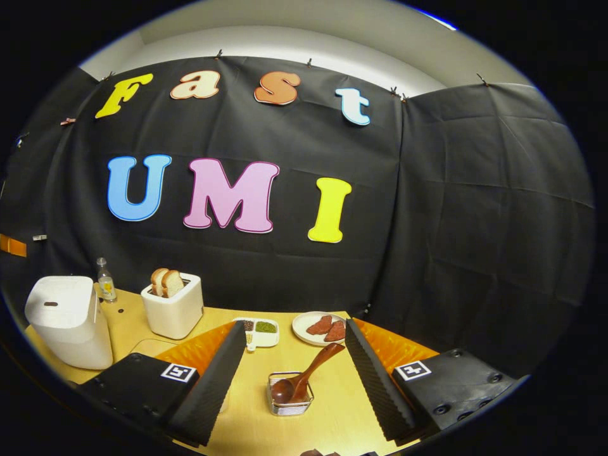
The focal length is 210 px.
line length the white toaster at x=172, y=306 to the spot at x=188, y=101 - 92.2 cm
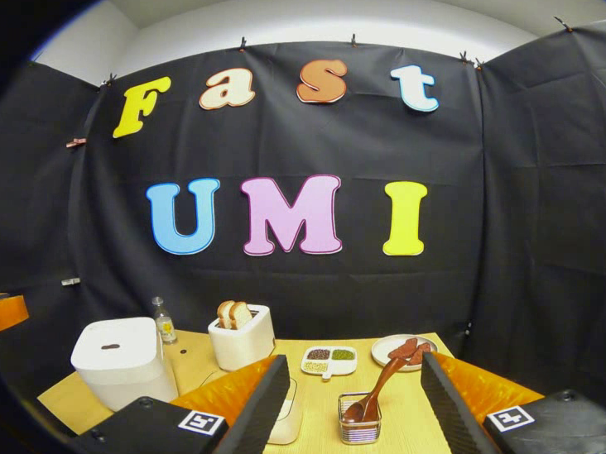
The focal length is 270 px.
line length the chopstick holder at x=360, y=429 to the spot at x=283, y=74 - 132.4 cm
